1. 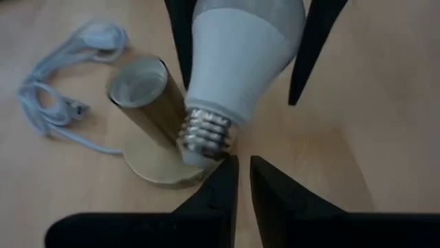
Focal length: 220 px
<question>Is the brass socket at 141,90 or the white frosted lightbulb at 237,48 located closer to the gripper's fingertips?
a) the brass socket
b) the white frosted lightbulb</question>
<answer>b</answer>
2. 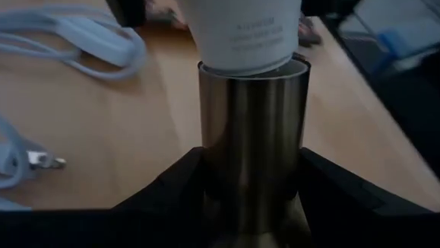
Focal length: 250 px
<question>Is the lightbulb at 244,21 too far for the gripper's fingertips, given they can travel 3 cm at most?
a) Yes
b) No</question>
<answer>a</answer>
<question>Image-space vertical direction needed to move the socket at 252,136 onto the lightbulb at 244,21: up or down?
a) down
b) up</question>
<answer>b</answer>
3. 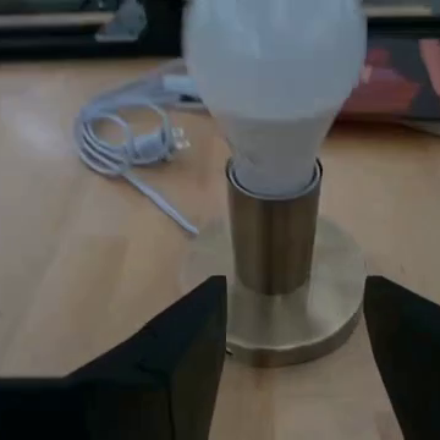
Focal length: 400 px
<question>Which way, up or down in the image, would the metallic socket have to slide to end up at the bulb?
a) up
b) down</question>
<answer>a</answer>
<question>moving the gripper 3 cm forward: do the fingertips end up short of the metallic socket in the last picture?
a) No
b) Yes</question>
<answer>b</answer>
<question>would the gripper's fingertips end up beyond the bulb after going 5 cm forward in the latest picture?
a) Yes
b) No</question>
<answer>a</answer>
